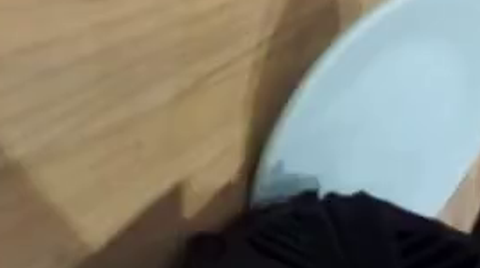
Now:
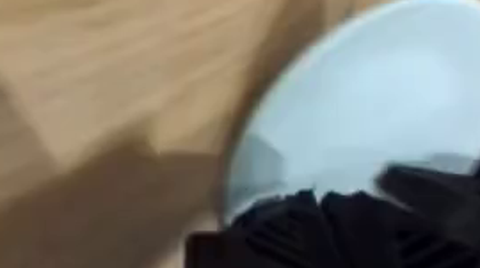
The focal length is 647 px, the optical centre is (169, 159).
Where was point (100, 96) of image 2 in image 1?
[103, 82]
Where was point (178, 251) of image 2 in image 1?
out of view
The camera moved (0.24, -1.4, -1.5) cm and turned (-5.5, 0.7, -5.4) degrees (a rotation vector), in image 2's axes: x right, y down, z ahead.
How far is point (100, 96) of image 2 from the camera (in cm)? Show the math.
In image 1: (103, 82)
Lens distortion: small
With the camera's turn undone = (103, 82) rotated by (5.5, -0.7, 5.4) degrees = (104, 12)
Parallax in y = 12 - 96 = -84 px
Pixels from centre = 12 - 159 = -147 px
Depth = (focal length * move down - pixels from centre * move ahead) / parallax = (647 * (-1.4) - (-147) * (-1.5)) / (-84) = (-905.8 - 220.5) / (-84) = -1126.3 / (-84) = 13.4 cm
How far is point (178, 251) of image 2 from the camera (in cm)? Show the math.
In image 1: out of view, so can't triangulate
Estimated depth: about 19.4 cm
